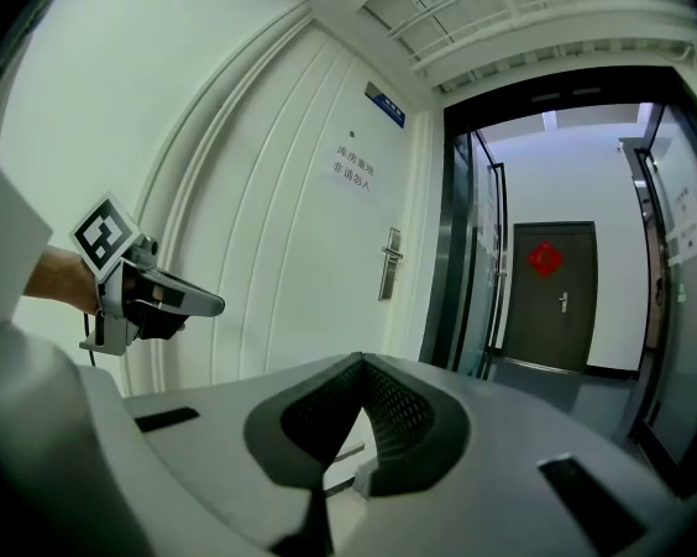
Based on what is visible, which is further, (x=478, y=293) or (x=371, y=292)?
(x=478, y=293)

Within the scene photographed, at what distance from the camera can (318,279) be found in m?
0.620

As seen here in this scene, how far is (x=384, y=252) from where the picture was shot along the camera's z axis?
2.616 feet

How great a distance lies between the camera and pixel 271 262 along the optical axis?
517 millimetres

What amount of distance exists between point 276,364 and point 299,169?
616mm

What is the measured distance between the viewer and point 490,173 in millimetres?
1231

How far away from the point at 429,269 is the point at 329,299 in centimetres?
59.5

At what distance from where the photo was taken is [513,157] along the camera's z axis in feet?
7.911

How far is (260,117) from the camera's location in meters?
0.428

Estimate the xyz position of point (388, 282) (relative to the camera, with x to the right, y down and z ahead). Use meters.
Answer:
(0.178, 0.017, 0.814)

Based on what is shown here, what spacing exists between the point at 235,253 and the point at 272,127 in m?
0.401

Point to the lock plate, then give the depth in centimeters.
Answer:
[391,262], 81.4 centimeters

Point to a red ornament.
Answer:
[544, 257]

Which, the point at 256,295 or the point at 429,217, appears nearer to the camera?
the point at 256,295

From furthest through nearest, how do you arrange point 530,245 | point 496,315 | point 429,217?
point 530,245
point 496,315
point 429,217

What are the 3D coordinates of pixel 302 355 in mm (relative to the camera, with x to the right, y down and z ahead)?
(-155, 255, 596)

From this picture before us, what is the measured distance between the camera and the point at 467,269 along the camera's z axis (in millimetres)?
979

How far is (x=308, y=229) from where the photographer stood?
0.579 m

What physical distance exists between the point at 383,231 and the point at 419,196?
29.9 cm
